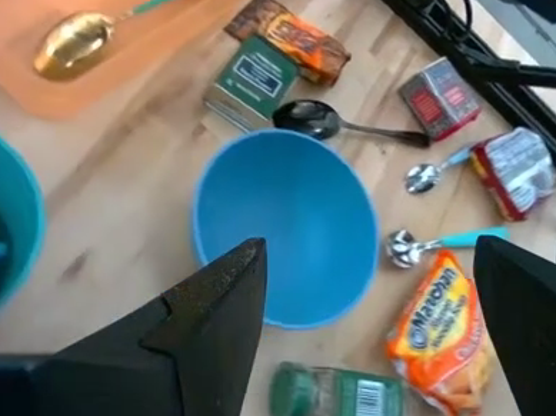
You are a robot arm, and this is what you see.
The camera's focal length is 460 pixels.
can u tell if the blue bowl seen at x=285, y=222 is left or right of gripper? From the hand's current position, the blue bowl seen at x=285, y=222 is to the left.
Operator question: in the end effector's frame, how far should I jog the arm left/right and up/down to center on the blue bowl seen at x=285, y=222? To center the blue bowl seen at x=285, y=222 on the tool axis, the gripper moves 5.1cm left and 12.1cm down.
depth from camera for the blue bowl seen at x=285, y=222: Measured from the camera, the blue bowl seen at x=285, y=222 is 40.4cm away.
